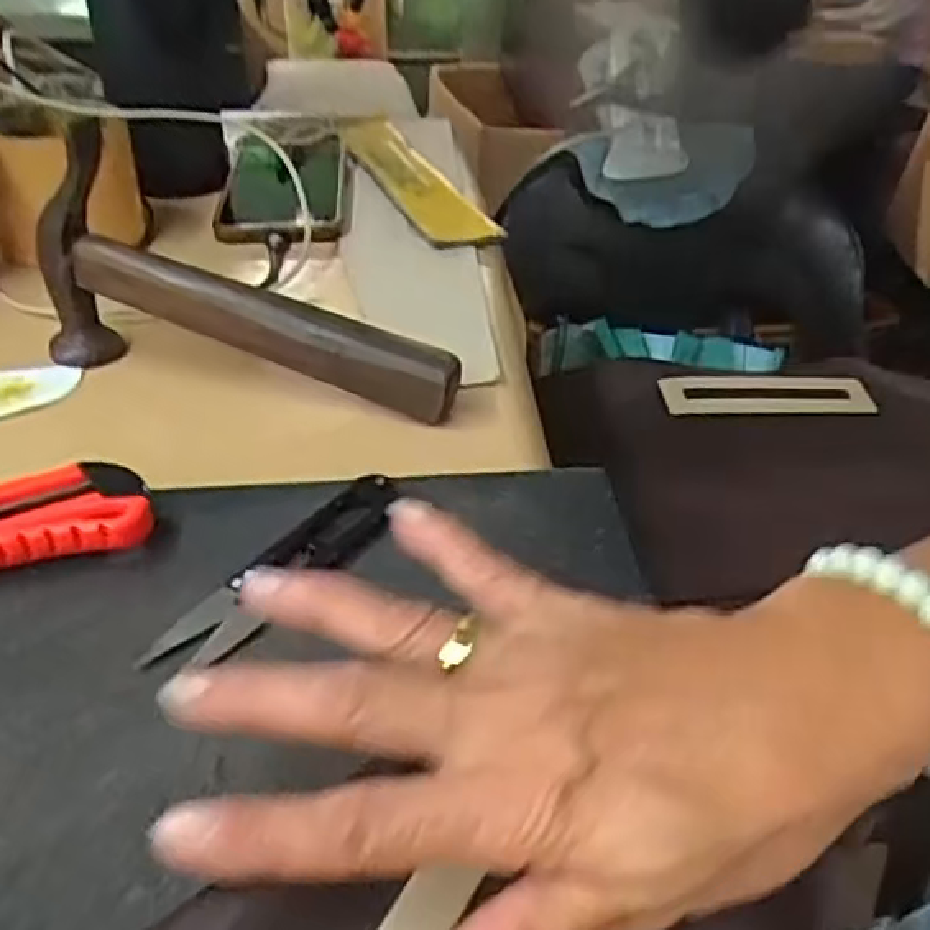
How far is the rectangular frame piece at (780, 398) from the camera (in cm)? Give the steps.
Opposite edges: (660, 395), (871, 396)
True size ≈ 15.6 cm
Size in the image = √((871 - 660)² + (396 - 395)²) = 211 px
Focal length ≈ 960 px
Depth = focal length × true size / size in the image = 960 × 15.6 / 211 = 71.0 cm
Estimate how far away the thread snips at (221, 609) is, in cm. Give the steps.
Opposite edges: (144, 670), (387, 478)
True size ≈ 9.7 cm
Size in the image = √((387 - 144)² + (670 - 478)²) = 310 px
Depth = focal length × true size / size in the image = 960 × 9.7 / 310 = 30.0 cm
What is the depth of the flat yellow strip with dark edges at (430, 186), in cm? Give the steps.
Opposite edges: (348, 124), (477, 246)
True size ≈ 12.4 cm
Size in the image = √((477 - 348)² + (246 - 124)²) = 178 px
Depth = focal length × true size / size in the image = 960 × 12.4 / 178 = 66.9 cm
